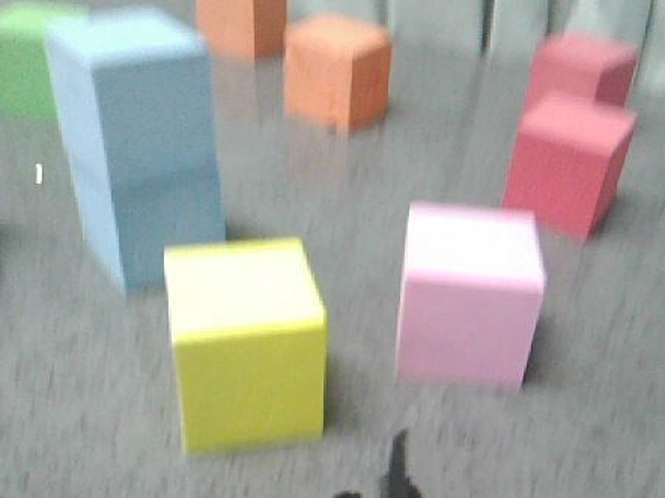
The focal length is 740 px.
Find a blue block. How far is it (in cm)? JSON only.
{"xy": [130, 68], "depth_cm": 33.8}
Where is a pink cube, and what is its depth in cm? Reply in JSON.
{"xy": [474, 274], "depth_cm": 33.1}
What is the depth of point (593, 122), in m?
0.477
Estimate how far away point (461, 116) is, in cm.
63.9
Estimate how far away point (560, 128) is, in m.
0.466
